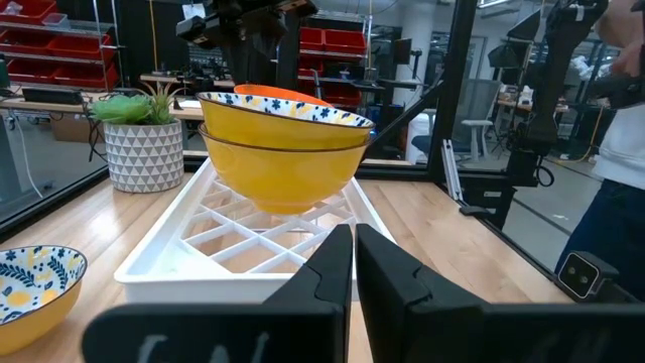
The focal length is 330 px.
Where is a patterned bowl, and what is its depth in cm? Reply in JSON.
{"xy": [260, 121], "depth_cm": 17.9}
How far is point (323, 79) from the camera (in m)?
4.56
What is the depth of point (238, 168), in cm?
19.7
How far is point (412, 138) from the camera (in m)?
3.46
